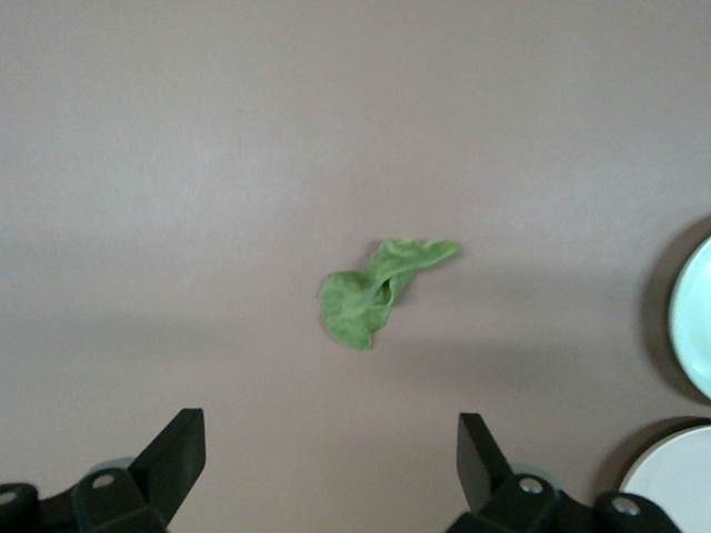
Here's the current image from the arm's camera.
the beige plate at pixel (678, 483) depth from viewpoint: 17 inches
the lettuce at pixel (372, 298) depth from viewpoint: 16 inches
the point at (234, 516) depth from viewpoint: 17 inches
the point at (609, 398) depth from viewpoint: 17 inches
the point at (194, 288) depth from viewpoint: 16 inches
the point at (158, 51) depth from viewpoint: 15 inches
